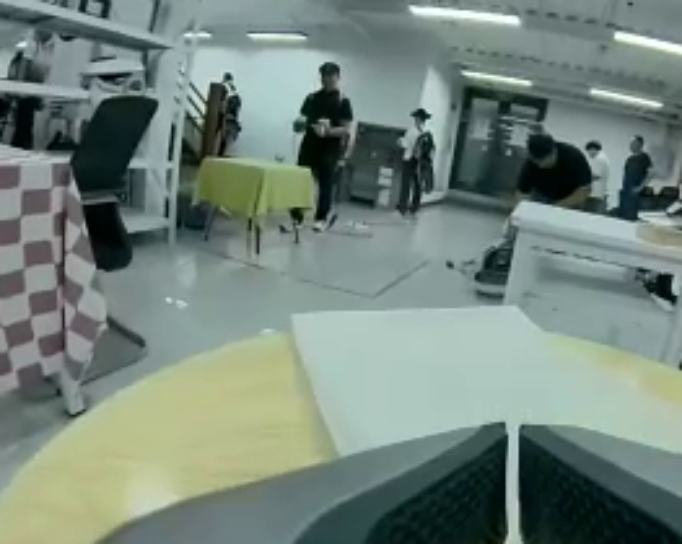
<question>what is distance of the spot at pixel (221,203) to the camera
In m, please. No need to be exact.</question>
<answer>3.29 meters.</answer>
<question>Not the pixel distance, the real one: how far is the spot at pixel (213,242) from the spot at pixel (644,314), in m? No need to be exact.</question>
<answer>It comes to 3.30 meters.</answer>
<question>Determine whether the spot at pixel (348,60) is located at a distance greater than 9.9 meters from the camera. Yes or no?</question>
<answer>No</answer>
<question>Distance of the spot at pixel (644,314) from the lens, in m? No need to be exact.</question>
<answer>Approximately 0.91 meters.</answer>
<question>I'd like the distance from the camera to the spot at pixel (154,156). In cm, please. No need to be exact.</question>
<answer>Somewhere near 341 centimeters.</answer>
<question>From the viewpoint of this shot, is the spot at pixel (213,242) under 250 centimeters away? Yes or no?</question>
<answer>No</answer>
